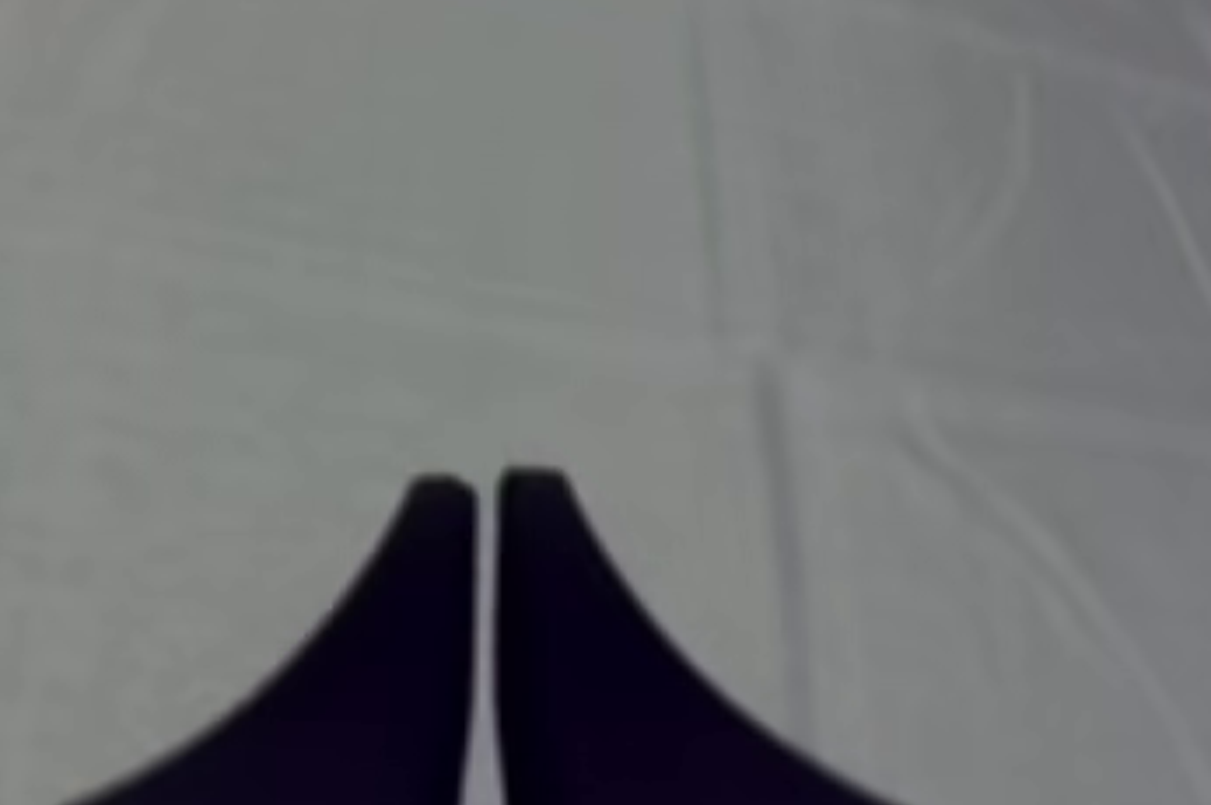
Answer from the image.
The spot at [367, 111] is 0.0 in above the table.
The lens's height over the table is 10.4 in.
